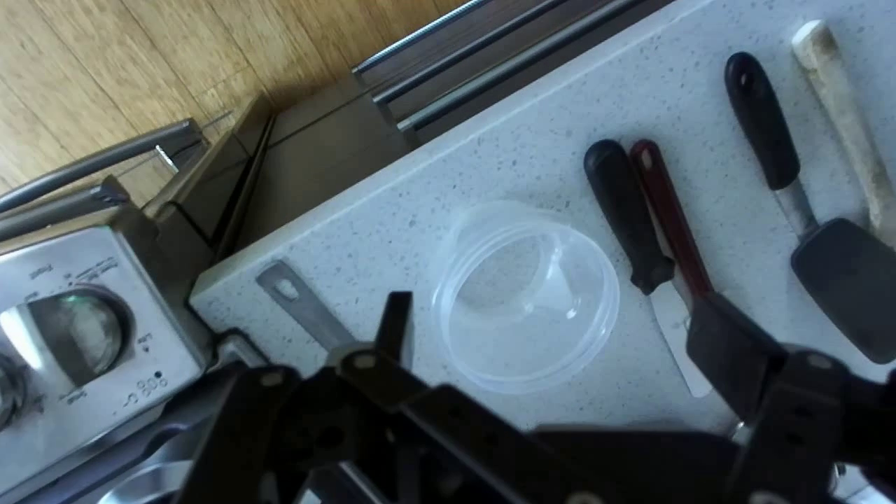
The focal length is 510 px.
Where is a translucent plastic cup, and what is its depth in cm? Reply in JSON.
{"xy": [527, 291], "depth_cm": 38.3}
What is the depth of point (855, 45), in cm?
37.3
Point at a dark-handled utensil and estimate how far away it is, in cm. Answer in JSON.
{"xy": [607, 169], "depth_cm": 33.9}
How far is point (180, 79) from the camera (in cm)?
105.0
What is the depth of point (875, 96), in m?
0.396
